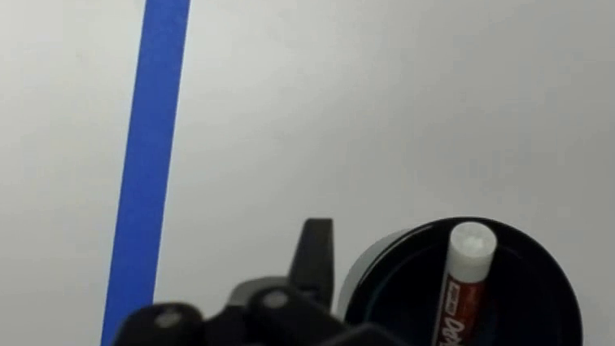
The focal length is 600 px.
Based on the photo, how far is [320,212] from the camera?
1.102 feet

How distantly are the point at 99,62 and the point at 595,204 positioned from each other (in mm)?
294

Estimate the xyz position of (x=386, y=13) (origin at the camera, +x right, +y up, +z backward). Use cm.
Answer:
(4.6, 9.3, -34.7)

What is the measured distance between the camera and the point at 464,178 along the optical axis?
1.112 ft

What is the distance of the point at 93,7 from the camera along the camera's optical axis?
0.344m

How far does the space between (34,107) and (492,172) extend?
0.836ft

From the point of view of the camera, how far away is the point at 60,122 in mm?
338

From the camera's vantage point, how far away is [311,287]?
4.99 inches

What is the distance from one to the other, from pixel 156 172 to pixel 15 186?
0.072 m

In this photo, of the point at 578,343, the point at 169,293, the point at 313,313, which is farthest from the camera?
the point at 169,293

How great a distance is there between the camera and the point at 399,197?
337 mm

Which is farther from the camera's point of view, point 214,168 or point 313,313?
point 214,168

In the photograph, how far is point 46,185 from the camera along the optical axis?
13.21 inches

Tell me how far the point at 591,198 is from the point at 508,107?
2.92 inches

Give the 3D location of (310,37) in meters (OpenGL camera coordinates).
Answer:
(0.002, 0.078, -0.345)

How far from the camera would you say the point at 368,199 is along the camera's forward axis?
1.105 ft

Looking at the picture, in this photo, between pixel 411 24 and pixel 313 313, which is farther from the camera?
pixel 411 24

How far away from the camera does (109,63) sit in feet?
1.120

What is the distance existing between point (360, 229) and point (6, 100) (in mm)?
202

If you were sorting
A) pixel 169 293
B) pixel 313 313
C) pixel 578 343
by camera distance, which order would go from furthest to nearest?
pixel 169 293
pixel 578 343
pixel 313 313

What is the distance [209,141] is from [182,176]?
2.4 centimetres

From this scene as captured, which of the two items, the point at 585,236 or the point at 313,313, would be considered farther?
the point at 585,236

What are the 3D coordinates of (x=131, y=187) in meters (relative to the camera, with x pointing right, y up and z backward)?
(-0.094, -0.008, -0.335)
